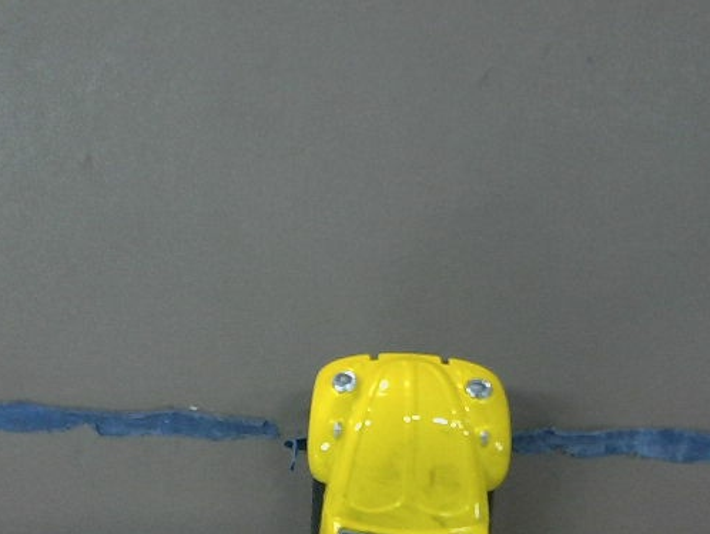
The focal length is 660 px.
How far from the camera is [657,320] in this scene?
19.5cm

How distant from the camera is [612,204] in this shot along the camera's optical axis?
0.646 feet

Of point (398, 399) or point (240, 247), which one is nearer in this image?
point (398, 399)

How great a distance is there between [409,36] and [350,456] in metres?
0.127

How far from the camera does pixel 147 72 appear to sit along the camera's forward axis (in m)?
0.209

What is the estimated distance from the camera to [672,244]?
0.640 ft

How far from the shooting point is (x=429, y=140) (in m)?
0.201

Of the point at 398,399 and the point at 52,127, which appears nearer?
the point at 398,399

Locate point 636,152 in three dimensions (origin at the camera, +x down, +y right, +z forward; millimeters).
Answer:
(-34, 84, 197)

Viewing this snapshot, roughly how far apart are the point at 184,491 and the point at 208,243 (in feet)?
0.248

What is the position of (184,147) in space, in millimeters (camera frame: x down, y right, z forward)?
(-37, -53, 207)

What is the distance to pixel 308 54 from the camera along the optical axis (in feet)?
0.673

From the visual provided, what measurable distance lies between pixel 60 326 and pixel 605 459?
0.169 m

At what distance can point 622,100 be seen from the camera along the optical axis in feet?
0.649

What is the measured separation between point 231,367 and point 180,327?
0.020 meters

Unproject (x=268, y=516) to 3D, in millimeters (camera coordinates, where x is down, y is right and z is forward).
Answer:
(75, -26, 200)

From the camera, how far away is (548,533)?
194 mm

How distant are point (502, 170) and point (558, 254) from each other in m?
0.030

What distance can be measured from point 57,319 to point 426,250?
11.7 centimetres

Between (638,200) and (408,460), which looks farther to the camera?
(638,200)

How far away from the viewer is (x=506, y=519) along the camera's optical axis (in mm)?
195
